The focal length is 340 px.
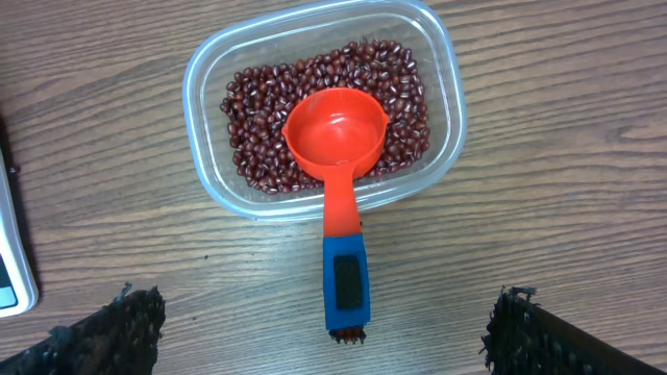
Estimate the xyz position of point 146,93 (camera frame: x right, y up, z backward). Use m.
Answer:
(-0.149, 0.075, -0.272)

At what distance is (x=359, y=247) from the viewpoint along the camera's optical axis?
0.175 meters

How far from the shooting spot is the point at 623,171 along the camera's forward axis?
0.839ft

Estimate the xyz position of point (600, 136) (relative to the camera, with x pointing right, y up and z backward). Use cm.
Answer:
(20.6, 3.7, -25.6)

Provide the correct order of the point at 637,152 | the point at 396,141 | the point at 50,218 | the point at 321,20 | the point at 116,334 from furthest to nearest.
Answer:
the point at 50,218, the point at 637,152, the point at 396,141, the point at 321,20, the point at 116,334

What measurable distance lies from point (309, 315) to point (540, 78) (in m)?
0.257

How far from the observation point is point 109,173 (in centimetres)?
27.5

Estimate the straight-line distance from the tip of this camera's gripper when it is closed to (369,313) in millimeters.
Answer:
76

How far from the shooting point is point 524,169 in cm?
25.9

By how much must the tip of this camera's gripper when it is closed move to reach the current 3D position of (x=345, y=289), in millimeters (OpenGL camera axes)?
(7, -16, -72)

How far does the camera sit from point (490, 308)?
262 millimetres

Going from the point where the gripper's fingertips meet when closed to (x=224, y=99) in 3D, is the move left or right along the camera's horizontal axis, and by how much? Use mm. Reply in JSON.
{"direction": "left", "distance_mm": 71}

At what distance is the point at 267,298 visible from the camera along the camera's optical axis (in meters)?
0.270

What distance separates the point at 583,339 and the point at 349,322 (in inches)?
4.32

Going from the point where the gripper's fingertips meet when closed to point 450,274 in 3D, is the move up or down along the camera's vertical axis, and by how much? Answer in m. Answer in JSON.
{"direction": "down", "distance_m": 0.034}

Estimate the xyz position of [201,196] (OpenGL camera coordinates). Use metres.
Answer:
(-0.104, -0.009, -0.271)

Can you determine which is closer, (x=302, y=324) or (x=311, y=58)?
(x=311, y=58)

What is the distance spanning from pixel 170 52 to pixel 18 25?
13.0cm

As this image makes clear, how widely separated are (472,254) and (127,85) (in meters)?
0.306

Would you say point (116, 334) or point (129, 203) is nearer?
point (116, 334)

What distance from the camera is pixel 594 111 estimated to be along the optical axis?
256mm

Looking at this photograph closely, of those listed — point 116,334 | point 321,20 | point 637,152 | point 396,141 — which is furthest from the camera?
point 637,152

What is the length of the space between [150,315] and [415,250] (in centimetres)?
20.9

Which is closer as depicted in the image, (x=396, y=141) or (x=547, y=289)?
(x=396, y=141)

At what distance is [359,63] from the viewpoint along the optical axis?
228 millimetres

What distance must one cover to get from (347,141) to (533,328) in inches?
6.86

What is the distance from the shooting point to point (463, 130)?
18.9cm
